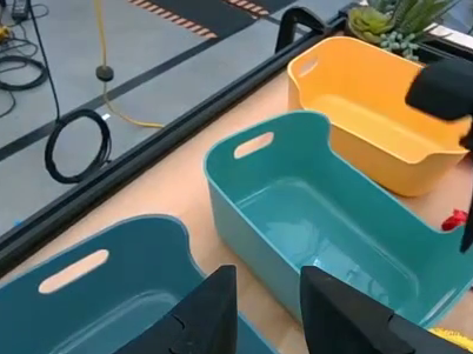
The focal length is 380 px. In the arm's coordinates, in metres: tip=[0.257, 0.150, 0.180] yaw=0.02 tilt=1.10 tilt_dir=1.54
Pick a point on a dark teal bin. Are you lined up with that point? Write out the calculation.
Dark teal bin: pixel (86, 307)
Going straight down, the gripper lands: below the image
Gap right in the image ~ -0.105 m
Gap up in the image ~ 0.072 m
Image right, in the arm's axes = (cos(yaw), sin(yaw)) = (cos(0.02), sin(0.02)) = (1.000, 0.020)
Image up, in the arm's axes = (-sin(yaw), cos(yaw)) = (-0.020, 1.000)
Move = gap right * image right + gap up * image up = -0.105 * (1.000, 0.020) + 0.072 * (-0.020, 1.000) = (-0.106, 0.070) m
Goal = tip + move = (0.257, 0.150) + (-0.106, 0.070) = (0.151, 0.220) m
Distance to move = sqrt((-0.106)**2 + 0.070**2) = 0.127 m
Lined up (within 0.02 m)? 0.127 >= 0.02, so no
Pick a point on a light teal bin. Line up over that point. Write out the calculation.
Light teal bin: pixel (332, 236)
Going straight down, the gripper lands: below the image
Gap right in the image ~ 0.092 m
Gap up in the image ~ 0.170 m
Image right, in the arm's axes = (cos(yaw), sin(yaw)) = (cos(0.02), sin(0.02)) = (1.000, 0.020)
Image up, in the arm's axes = (-sin(yaw), cos(yaw)) = (-0.020, 1.000)
Move = gap right * image right + gap up * image up = 0.092 * (1.000, 0.020) + 0.170 * (-0.020, 1.000) = (0.089, 0.172) m
Goal = tip + move = (0.257, 0.150) + (0.089, 0.172) = (0.346, 0.322) m
Distance to move = sqrt(0.089**2 + 0.172**2) = 0.194 m
Already lined up (within 0.02 m)? 0.194 >= 0.02, so no
